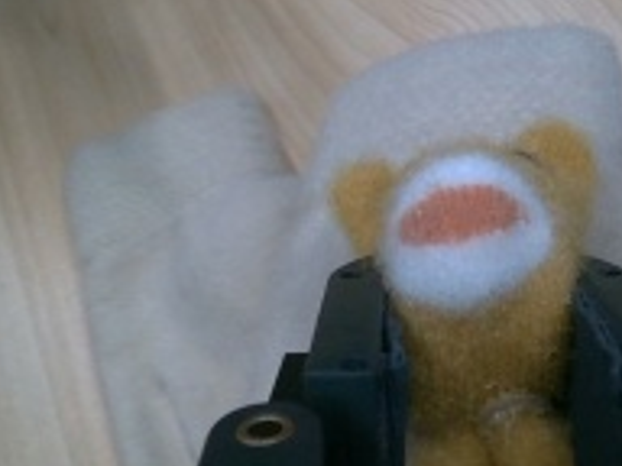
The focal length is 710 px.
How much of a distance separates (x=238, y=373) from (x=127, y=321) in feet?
0.15

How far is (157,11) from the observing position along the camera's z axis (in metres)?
0.32

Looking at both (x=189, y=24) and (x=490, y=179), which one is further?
(x=189, y=24)

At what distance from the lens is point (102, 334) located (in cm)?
24.7

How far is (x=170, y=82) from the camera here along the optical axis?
30.0cm

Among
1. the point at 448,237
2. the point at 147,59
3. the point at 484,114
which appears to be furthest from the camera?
the point at 147,59

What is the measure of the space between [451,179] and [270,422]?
0.169ft

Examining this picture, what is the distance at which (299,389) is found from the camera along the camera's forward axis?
0.09 meters

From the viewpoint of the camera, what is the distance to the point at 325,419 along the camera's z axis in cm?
7.4

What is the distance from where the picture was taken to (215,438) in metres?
0.07

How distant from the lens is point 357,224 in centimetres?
12.2

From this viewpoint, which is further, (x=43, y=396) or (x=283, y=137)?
(x=283, y=137)

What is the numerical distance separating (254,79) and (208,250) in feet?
0.30

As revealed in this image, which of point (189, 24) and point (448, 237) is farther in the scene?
point (189, 24)

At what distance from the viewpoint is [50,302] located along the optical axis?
0.865ft

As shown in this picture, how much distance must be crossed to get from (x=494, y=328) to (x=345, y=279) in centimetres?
2.3

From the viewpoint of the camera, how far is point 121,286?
24.9cm

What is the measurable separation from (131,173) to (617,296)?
8.10 inches

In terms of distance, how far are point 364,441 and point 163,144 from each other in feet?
0.68

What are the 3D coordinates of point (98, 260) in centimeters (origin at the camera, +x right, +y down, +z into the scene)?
(-7.1, 1.0, 25.3)

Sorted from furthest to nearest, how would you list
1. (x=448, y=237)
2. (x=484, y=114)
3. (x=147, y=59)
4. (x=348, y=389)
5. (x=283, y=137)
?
(x=147, y=59), (x=283, y=137), (x=484, y=114), (x=448, y=237), (x=348, y=389)

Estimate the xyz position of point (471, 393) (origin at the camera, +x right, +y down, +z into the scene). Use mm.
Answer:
(23, 23, 96)

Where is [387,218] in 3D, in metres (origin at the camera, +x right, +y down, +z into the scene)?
(0.012, -0.002, 0.112)
